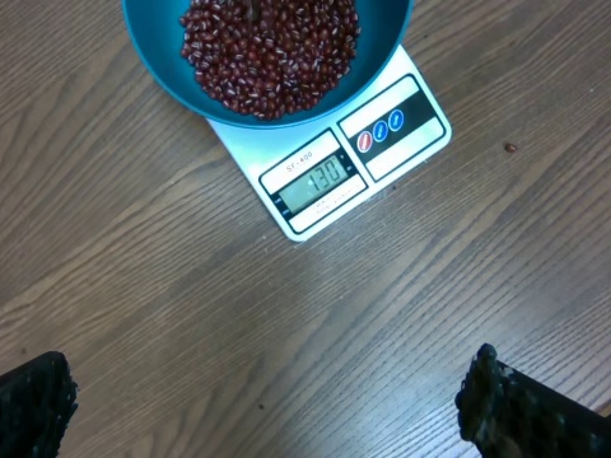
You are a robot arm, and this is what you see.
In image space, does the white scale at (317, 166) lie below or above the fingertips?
above
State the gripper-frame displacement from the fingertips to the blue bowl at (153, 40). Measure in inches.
3.0 inches left, 2.6 inches up and 8.5 inches forward
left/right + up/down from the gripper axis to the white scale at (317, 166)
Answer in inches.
1.3 inches right and 1.0 inches down
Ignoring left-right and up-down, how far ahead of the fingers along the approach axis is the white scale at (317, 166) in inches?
approximately 9.4 inches
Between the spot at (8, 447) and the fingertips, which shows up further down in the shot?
the spot at (8, 447)
